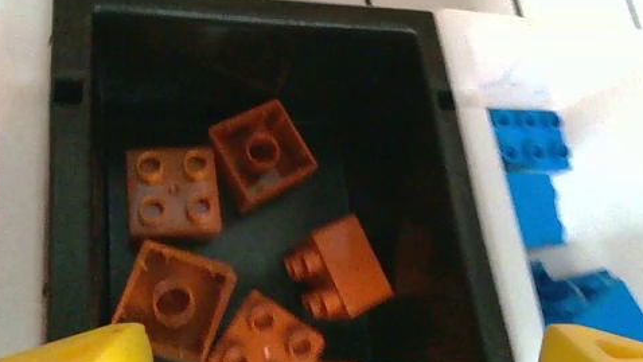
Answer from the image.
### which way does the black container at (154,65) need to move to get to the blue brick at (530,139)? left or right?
right

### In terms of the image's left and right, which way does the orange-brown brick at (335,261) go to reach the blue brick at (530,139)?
right

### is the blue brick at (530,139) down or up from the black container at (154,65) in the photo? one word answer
down

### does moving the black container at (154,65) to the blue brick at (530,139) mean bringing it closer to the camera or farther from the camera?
farther

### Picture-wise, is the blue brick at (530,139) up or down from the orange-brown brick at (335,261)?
up

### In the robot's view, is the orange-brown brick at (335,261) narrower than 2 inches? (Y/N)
Y.

